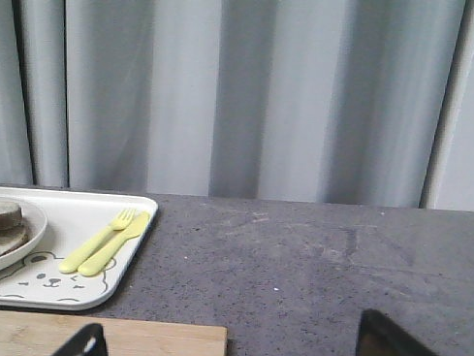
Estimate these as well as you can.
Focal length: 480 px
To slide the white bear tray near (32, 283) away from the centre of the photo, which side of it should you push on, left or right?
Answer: Right
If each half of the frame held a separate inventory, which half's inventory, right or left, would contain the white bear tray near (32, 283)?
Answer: Left
